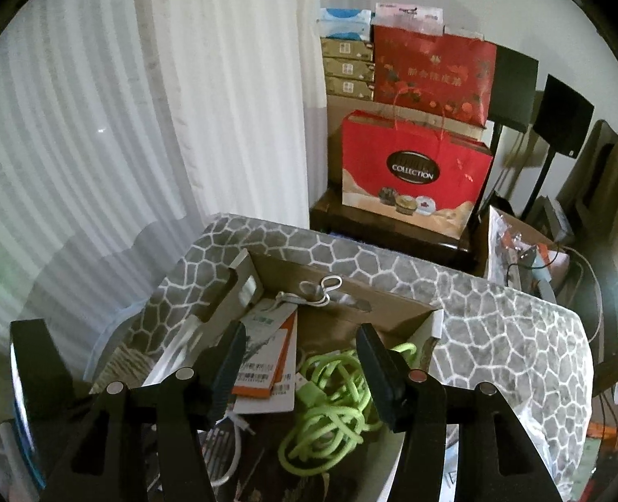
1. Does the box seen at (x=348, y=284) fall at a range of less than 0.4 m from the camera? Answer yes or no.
yes
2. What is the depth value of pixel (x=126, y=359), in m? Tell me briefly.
Around 0.210 m.
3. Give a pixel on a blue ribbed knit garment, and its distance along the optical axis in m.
I can't find the blue ribbed knit garment in this picture.
